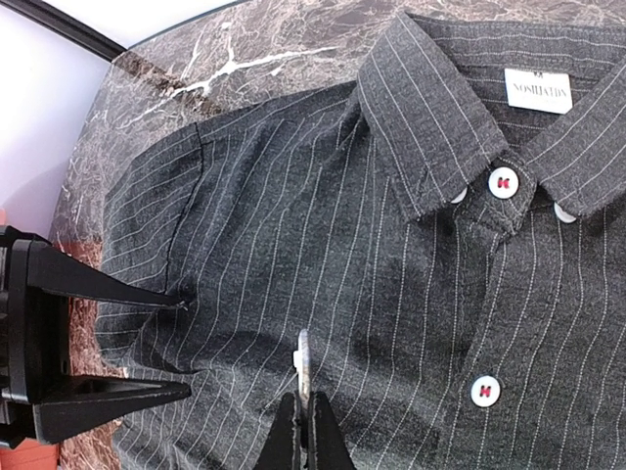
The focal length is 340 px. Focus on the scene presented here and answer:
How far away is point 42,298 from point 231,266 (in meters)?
0.099

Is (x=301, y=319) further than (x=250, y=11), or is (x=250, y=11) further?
(x=250, y=11)

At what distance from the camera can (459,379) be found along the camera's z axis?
0.100 meters

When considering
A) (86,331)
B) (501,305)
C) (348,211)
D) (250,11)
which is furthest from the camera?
(86,331)

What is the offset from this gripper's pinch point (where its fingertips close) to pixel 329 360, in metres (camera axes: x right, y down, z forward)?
(0.010, 0.001, 0.041)

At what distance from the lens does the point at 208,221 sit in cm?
18.6

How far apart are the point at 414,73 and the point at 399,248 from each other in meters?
0.074

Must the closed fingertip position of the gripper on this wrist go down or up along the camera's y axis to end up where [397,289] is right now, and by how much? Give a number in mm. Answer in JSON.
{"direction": "up", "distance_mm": 32}

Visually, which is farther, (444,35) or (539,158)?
(444,35)

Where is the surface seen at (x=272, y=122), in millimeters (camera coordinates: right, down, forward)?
(-19, -66, 189)

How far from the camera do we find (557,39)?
4.59 inches

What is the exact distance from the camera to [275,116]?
19.0cm

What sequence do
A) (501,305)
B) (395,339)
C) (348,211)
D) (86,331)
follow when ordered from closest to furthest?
(501,305) < (395,339) < (348,211) < (86,331)

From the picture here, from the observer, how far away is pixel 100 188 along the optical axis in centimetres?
33.5

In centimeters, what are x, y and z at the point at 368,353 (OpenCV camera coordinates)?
(2.5, 4.6, 12.3)

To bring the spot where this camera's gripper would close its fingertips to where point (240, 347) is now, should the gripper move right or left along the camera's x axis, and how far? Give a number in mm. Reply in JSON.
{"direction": "left", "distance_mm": 32}

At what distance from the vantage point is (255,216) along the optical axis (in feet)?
0.566

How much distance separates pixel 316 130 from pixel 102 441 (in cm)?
34.6

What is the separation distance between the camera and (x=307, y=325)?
0.486ft

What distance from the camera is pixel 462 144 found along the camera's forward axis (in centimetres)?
11.2

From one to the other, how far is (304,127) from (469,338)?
0.133 meters

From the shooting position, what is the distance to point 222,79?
24.7cm

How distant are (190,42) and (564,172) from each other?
346 mm

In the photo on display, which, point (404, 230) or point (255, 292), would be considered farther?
point (255, 292)

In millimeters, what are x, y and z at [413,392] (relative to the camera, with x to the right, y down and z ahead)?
(41, 58, 111)

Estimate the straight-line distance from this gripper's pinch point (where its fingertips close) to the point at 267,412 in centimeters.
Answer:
6.5

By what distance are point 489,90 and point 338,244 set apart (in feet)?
0.344
